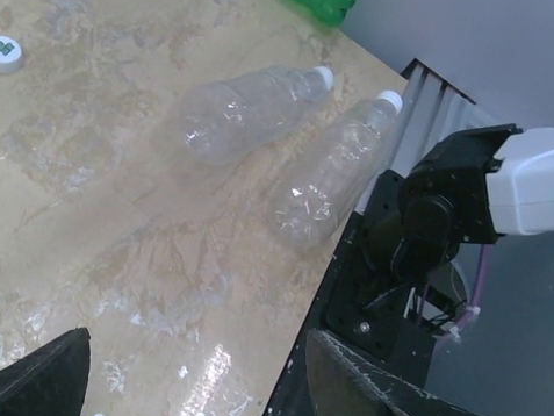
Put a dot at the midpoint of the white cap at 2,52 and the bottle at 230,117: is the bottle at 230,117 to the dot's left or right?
Right.
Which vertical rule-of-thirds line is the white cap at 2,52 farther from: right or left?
Right.
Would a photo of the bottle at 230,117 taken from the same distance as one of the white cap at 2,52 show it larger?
Yes.
